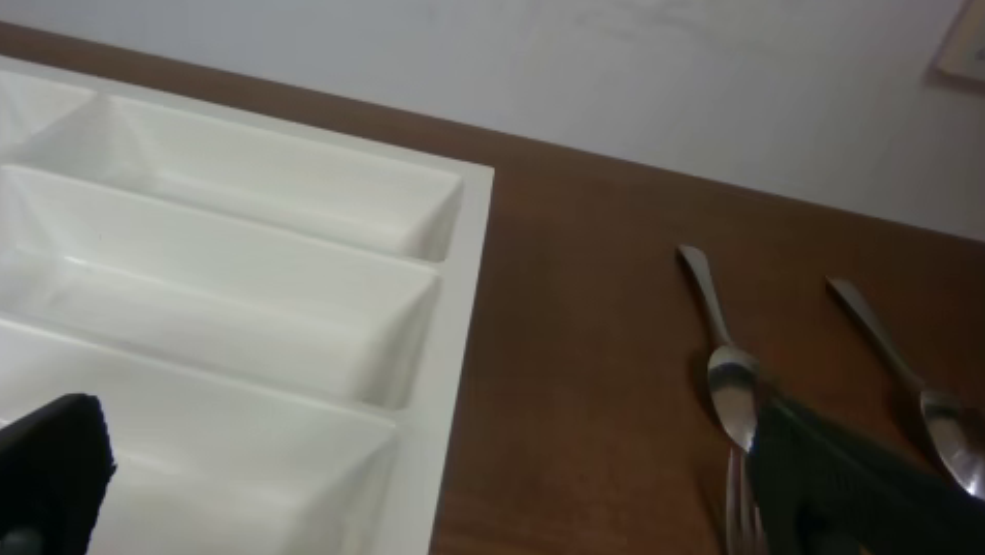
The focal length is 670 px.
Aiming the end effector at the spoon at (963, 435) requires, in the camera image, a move down.
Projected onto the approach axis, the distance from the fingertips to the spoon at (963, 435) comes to 19.5 cm.
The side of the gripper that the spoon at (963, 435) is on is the right.
